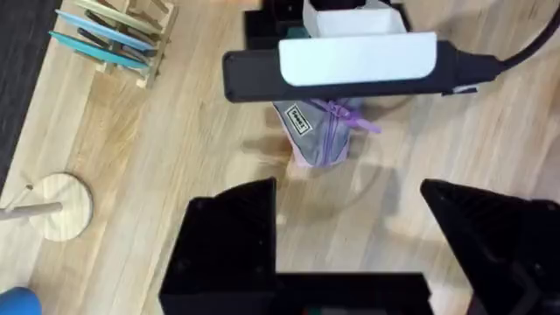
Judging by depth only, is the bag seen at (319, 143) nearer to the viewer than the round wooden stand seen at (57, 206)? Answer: Yes
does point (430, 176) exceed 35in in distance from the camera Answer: No
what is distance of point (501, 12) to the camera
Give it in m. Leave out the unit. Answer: 0.428
